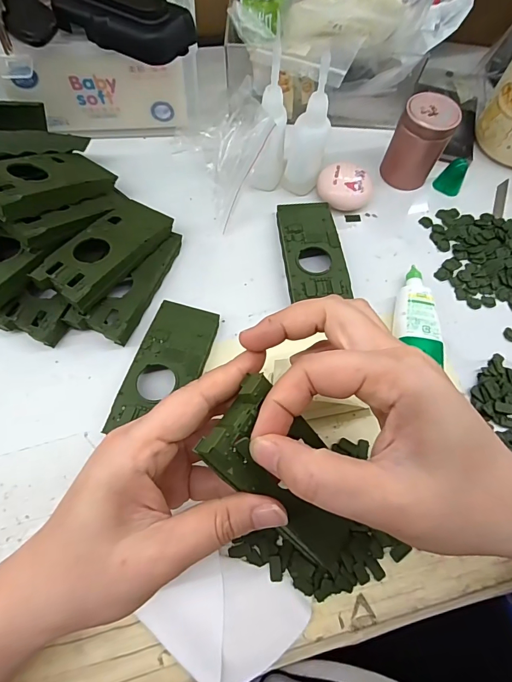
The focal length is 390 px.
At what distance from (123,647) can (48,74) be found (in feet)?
1.36

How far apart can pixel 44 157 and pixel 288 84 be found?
223 mm

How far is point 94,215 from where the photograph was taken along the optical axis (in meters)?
0.30

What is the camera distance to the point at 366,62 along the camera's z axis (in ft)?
1.11

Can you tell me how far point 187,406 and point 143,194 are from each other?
24.7 cm

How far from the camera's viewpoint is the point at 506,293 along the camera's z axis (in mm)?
317

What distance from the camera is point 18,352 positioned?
28.4 centimetres

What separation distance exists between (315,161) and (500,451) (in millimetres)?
278

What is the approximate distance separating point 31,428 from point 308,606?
0.21 m

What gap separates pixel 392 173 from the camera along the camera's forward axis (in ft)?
1.16

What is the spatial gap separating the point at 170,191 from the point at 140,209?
4.9 cm

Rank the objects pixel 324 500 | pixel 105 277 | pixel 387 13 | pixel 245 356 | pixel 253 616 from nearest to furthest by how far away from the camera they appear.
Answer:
pixel 324 500, pixel 245 356, pixel 253 616, pixel 105 277, pixel 387 13

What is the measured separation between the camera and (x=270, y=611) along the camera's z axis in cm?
22.5

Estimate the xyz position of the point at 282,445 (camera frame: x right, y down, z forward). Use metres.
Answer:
(0.011, 0.042, 0.156)

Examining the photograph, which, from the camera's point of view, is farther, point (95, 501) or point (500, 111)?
point (500, 111)

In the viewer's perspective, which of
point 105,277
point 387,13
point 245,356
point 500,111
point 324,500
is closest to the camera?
point 324,500

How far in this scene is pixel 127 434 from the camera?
0.16 meters

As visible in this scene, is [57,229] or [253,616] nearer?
[253,616]

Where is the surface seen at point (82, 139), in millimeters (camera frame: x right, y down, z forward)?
(-147, -171, 327)

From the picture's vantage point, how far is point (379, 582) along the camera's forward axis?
23.3 cm

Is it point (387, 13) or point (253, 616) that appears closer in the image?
point (253, 616)

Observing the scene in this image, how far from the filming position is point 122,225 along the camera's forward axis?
11.73 inches

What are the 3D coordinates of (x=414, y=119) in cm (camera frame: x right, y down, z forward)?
(12.8, -17.9, 31.2)
